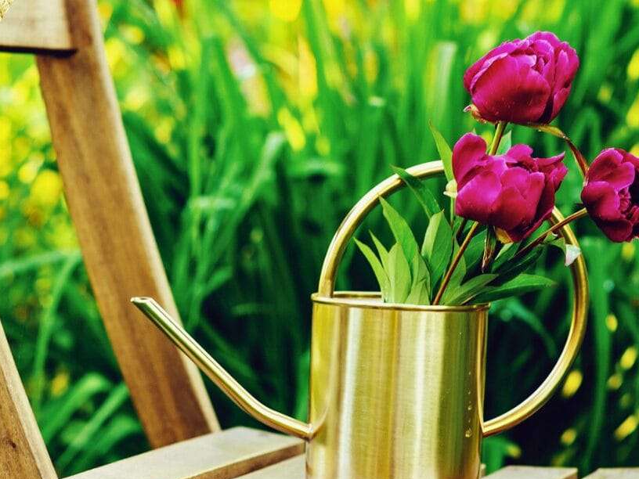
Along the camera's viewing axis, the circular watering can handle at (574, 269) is 1064 mm out.
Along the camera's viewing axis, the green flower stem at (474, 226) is 992 mm out.
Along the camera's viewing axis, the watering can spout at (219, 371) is 1067 mm out.
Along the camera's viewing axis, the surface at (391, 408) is 1010 mm out.
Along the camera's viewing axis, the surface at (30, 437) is 1045 mm out.
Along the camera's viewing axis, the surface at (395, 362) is 1009 mm out.
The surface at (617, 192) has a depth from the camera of 946 mm.
